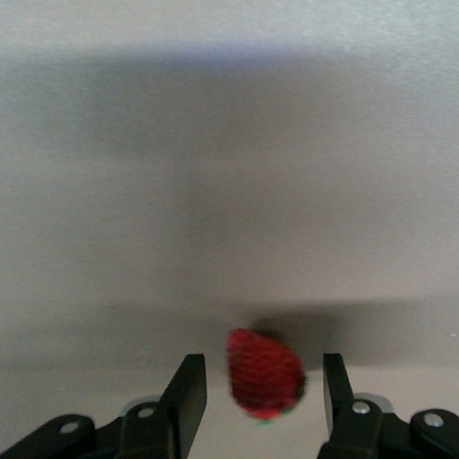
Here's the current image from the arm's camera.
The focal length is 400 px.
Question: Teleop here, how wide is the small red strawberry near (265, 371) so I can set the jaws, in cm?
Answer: 2.9cm

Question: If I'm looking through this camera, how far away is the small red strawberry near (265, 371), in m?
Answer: 0.151m

